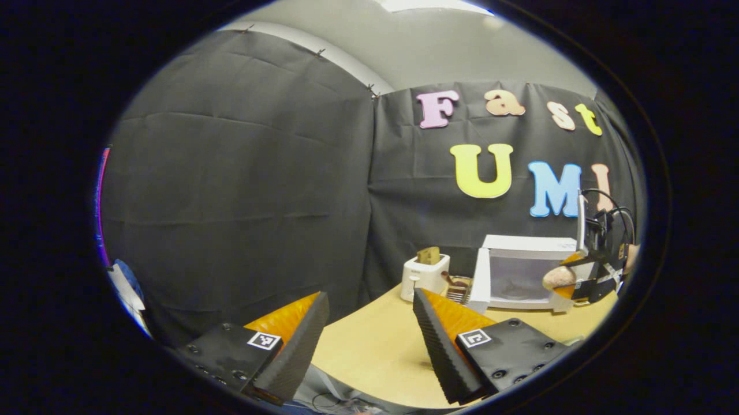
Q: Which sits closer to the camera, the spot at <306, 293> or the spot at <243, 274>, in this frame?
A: spot at <243, 274>
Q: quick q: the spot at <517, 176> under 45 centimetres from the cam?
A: no
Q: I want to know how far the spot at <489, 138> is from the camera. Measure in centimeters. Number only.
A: 81.5
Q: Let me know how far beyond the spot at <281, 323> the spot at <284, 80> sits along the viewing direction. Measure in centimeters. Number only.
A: 56.7
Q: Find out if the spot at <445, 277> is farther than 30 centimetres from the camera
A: yes
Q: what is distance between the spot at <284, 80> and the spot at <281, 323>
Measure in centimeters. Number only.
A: 109.2
